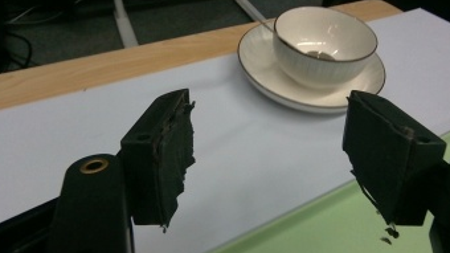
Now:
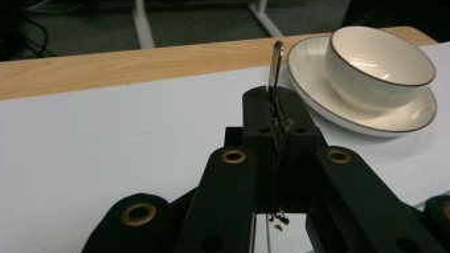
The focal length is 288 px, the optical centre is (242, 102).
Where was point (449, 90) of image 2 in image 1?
[407, 59]
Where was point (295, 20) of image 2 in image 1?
[278, 3]
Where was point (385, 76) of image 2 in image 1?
[334, 52]
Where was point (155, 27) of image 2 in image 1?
[137, 25]
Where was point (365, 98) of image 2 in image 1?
[311, 77]
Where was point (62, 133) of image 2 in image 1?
[20, 143]
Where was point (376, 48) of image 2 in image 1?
[325, 26]
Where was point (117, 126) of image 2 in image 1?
[73, 131]
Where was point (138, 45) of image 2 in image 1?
[122, 46]
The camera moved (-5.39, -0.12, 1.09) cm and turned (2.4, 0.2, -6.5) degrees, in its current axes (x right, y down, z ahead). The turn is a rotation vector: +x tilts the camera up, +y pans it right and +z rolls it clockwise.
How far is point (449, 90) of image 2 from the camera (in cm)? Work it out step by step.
In image 1: (407, 59)
Lens distortion: small
Corrected for the turn = (407, 59) rotated by (-2.4, -0.2, 6.5) degrees = (408, 90)
Disparity in x = 408 − 449 = -41 px
Pixels from centre = 408 − 242 = 166 px
Depth = (focal length × move right − pixels from centre × move ahead) ÷ disparity = (288 × (-5.39) − 166 × 1.09) ÷ (-41) = (-1552.32 − 180.94) ÷ (-41) = -1733.26 ÷ (-41) = 42.3 cm
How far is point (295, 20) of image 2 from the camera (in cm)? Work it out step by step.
In image 1: (278, 3)
Lens distortion: small
Corrected for the turn = (278, 3) rotated by (-2.4, -0.2, 6.5) degrees = (287, 21)
Disparity in x = 287 − 295 = -8 px, too small to triangulate
Depth ≈ 199.1 cm
